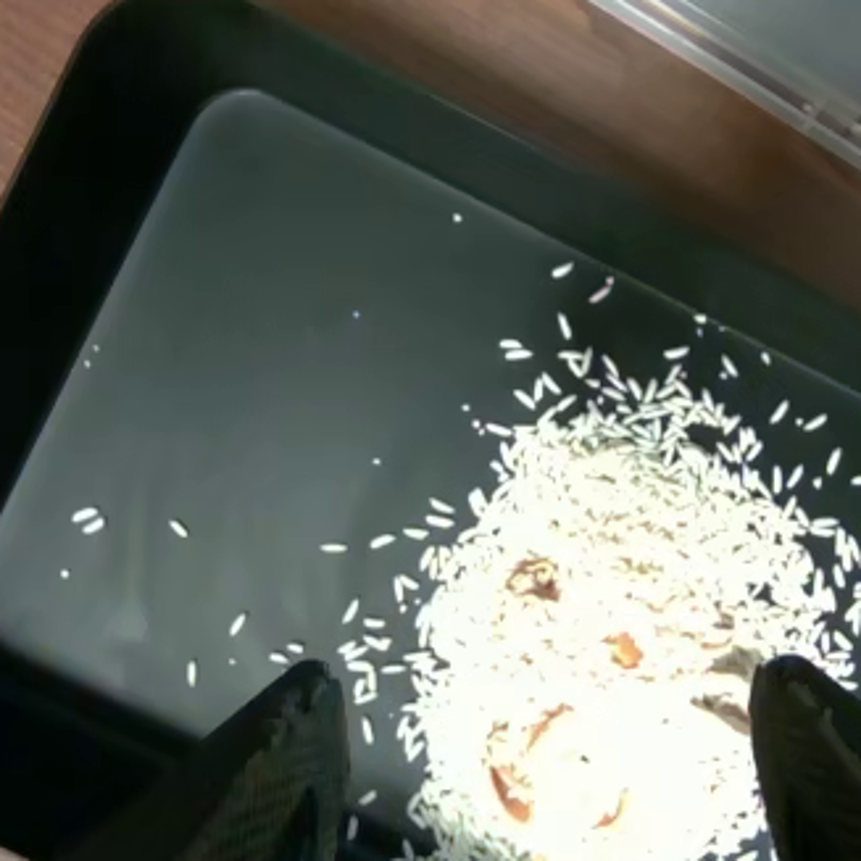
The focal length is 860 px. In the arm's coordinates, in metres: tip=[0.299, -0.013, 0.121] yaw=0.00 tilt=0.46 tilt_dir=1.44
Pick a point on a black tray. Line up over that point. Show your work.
Black tray: at (11, 746)
Spot straight below the gripper: (504, 531)
Offset right in the image ≈ -0.120 m
Offset up in the image ≈ -0.053 m
Image right, in the arm's axes = (cos(yaw), sin(yaw)) = (cos(0.00), sin(0.00)) = (1.000, 0.000)
Image up, in the arm's axes = (-sin(yaw), cos(yaw)) = (0.000, 1.000)
Move = offset right · image right + offset up · image up = -0.120 · (1.000, 0.000) + (-0.053) · (0.000, 1.000) = (-0.120, -0.053) m
Goal = tip + move = (0.299, -0.013) + (-0.120, -0.053) = (0.179, -0.066) m
Distance to move = √((-0.120)² + (-0.053)²) = 0.131 m
Lined up before the move (within 0.02 m)? 0.131 ≥ 0.02, so no
